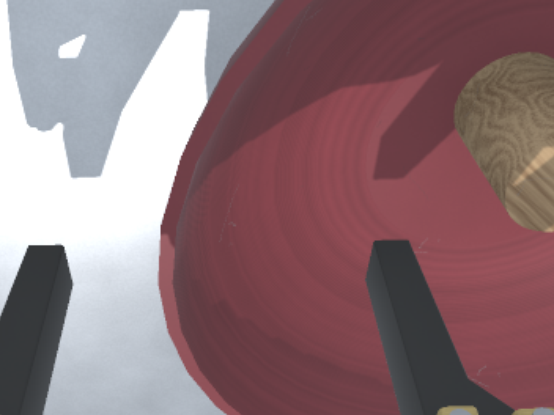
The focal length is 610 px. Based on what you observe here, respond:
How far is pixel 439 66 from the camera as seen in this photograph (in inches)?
6.09

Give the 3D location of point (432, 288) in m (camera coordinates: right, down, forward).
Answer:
(0.050, 0.027, 0.203)

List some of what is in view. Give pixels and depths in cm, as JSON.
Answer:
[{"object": "bowl", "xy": [405, 170], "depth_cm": 17.4}, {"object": "cylinder", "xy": [545, 143], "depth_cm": 13.0}]

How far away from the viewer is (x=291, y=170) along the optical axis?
0.162 meters

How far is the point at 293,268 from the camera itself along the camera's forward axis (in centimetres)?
17.9

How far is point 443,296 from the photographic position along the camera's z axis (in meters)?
0.204

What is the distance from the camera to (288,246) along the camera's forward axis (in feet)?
0.574

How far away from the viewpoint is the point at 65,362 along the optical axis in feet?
0.720

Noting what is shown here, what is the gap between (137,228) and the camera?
7.17 inches

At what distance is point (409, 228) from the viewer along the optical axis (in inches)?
7.44
